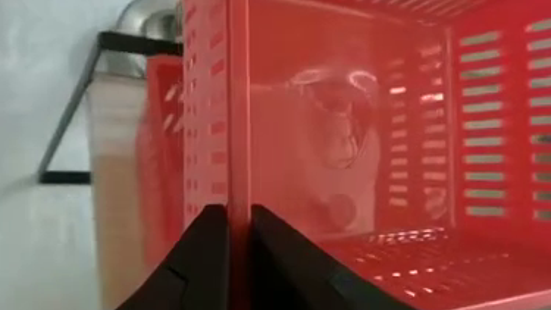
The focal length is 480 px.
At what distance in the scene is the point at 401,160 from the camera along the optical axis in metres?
0.227

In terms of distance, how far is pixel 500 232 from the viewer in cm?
22.8

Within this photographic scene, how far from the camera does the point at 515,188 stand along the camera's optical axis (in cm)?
22.5

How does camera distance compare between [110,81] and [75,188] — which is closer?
[110,81]

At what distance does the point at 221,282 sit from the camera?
0.225 ft

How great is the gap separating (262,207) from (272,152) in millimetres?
91

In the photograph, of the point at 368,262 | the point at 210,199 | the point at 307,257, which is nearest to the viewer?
the point at 307,257

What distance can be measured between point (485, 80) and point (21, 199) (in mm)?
304

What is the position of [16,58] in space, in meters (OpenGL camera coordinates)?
(-0.214, 0.081, -0.369)

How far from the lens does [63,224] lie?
0.341 metres

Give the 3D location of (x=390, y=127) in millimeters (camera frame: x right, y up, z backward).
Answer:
(50, 13, -226)

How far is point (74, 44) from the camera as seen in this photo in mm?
406

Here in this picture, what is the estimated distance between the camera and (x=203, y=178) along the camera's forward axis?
0.124m

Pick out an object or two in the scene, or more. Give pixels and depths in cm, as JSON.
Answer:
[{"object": "red basket", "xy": [423, 125], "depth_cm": 23.4}]

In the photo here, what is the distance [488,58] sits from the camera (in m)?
0.235

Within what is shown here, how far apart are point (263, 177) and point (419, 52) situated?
0.101 metres

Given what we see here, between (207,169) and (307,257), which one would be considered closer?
(307,257)

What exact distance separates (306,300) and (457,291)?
117 mm
